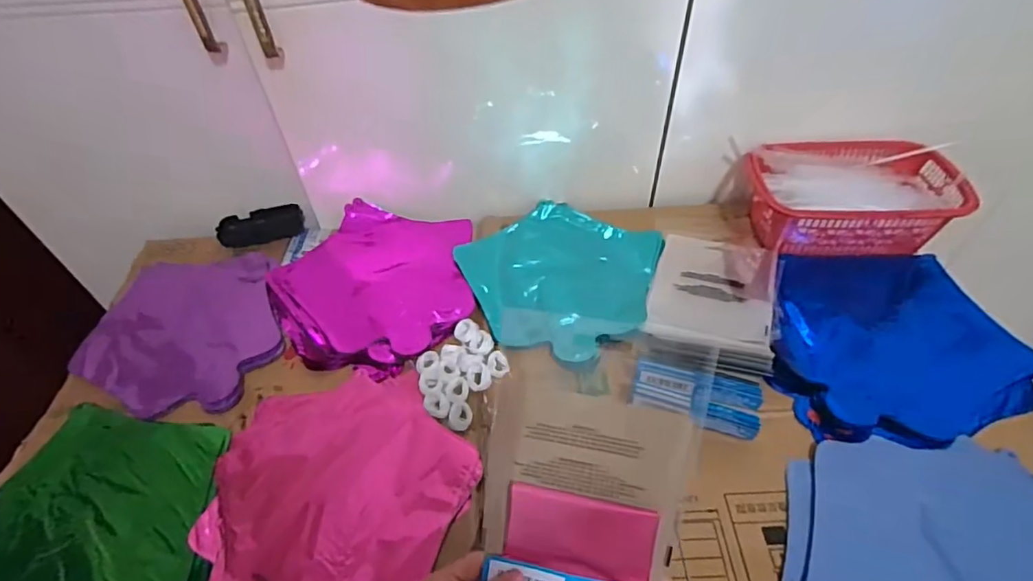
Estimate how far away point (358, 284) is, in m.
0.641
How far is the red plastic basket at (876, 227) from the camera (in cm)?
65.2
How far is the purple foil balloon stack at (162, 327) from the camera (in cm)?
61.5
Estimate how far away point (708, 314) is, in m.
0.595
